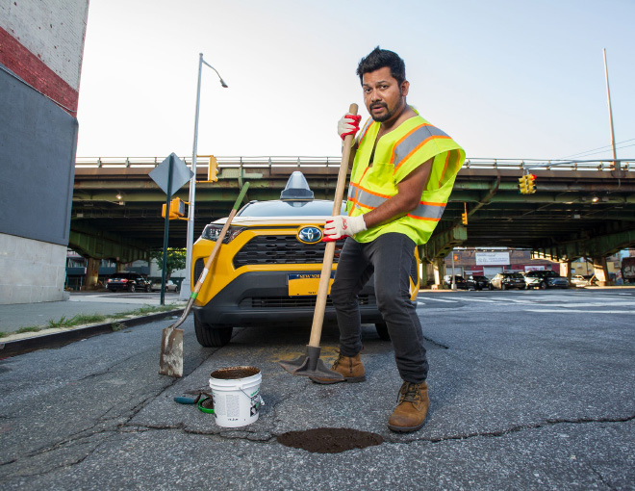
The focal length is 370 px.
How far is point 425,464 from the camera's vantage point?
127 centimetres

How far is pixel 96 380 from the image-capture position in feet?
7.92

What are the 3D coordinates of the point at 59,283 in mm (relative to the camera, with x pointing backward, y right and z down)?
(-9516, -6593, 970)

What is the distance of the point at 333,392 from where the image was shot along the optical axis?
2088 millimetres

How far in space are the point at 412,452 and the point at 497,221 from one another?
3277cm

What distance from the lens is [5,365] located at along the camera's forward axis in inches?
115

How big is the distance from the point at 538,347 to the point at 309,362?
94.4 inches

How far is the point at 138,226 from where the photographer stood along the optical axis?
3250cm

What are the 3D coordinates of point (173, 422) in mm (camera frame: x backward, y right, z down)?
(-1671, -645, 791)

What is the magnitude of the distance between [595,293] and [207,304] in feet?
59.0

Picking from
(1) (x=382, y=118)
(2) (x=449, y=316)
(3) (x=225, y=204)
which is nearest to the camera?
(1) (x=382, y=118)

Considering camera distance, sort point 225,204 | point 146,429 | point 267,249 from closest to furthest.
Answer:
point 146,429, point 267,249, point 225,204

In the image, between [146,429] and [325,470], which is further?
[146,429]

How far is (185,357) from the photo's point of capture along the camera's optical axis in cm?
304

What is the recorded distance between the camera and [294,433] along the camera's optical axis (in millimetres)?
1533

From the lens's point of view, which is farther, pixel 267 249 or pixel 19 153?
pixel 19 153

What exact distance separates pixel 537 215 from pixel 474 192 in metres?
7.81

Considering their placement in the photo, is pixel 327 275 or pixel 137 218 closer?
pixel 327 275

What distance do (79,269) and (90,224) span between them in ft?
94.7

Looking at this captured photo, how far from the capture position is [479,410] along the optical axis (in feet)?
5.76

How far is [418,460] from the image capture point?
130 cm

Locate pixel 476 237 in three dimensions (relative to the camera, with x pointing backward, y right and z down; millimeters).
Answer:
(-39344, 16801, -863)

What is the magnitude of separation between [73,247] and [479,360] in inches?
1343
